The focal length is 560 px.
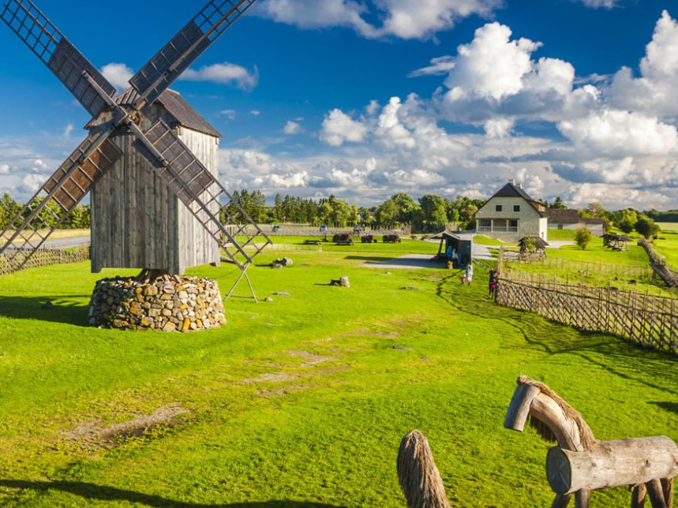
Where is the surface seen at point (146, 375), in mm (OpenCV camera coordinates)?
(-5156, 3240, 14542)

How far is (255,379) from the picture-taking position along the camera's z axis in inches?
581

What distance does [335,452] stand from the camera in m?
10.1

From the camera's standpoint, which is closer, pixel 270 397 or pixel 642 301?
pixel 270 397

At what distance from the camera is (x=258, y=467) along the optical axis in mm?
9346

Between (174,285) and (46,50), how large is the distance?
997cm

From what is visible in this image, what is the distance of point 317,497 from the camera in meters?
8.33

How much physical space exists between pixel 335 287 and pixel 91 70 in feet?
59.4

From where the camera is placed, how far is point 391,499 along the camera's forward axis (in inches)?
329

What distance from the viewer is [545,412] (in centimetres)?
575

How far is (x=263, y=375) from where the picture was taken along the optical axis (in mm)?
15054

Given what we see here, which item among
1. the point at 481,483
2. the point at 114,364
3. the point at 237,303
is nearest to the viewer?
the point at 481,483

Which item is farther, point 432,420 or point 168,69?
point 168,69

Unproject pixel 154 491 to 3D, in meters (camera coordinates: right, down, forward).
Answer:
(-2.86, 3.67, 8.39)

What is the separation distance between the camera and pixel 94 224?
800 inches

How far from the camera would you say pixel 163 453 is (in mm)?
9870

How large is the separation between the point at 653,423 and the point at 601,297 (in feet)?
35.8

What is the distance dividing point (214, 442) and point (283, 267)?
3434cm

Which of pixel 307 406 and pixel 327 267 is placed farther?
pixel 327 267

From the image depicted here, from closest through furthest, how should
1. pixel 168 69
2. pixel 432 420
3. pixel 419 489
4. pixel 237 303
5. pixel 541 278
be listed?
1. pixel 419 489
2. pixel 432 420
3. pixel 168 69
4. pixel 237 303
5. pixel 541 278

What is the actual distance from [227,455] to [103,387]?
5.25m

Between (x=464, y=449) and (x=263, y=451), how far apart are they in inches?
146

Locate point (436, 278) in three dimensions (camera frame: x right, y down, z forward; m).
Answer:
(6.86, 1.80, 40.41)
